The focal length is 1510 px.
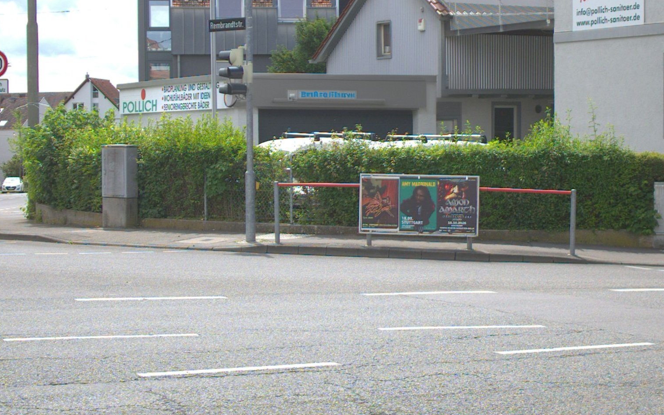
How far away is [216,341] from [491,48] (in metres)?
27.2

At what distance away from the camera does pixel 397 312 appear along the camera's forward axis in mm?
13719

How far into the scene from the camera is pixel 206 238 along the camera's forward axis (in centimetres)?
2538

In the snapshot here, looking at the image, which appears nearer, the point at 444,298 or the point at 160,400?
the point at 160,400

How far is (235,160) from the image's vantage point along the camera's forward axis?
88.0ft

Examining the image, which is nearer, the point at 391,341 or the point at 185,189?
the point at 391,341

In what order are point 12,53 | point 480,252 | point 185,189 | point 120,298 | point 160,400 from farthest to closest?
point 12,53 → point 185,189 → point 480,252 → point 120,298 → point 160,400

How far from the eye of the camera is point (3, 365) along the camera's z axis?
9.90 metres

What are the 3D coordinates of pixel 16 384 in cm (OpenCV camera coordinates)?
(-194, 108, 925)

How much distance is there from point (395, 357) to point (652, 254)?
13.5 meters

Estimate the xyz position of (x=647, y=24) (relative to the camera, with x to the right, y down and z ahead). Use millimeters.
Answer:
(6526, -3747, 31184)

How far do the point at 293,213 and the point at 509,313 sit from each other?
12.8 m

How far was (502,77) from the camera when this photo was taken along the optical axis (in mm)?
37839

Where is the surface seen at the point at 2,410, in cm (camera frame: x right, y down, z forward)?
(-184, 113, 840)

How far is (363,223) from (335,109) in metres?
10.6

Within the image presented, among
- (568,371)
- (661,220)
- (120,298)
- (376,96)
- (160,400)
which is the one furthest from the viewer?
(376,96)

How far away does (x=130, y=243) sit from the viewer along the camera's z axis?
2543 cm

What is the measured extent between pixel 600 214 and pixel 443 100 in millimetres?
13133

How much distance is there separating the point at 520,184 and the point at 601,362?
13.7 m

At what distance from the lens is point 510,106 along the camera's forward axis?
129ft

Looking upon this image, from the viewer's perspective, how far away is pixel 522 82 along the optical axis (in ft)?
125

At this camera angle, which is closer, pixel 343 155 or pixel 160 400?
pixel 160 400

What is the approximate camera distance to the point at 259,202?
26.8m
